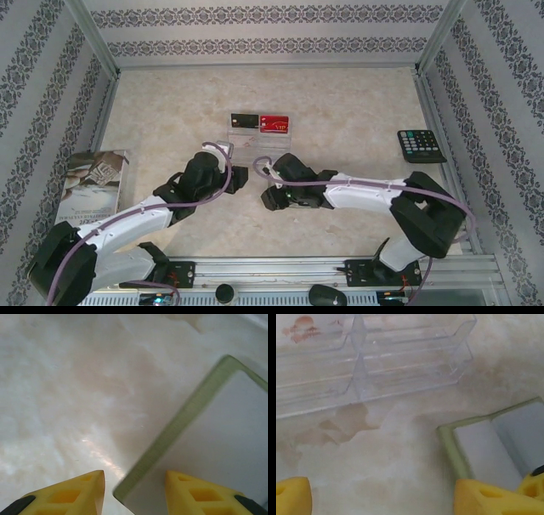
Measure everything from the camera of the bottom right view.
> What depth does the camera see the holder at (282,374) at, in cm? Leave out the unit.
21
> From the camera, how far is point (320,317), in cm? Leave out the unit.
19
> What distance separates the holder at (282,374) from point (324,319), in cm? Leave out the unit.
5
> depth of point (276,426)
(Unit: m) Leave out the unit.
0.19
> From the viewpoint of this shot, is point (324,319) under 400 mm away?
Yes.
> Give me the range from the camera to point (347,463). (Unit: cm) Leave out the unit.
21
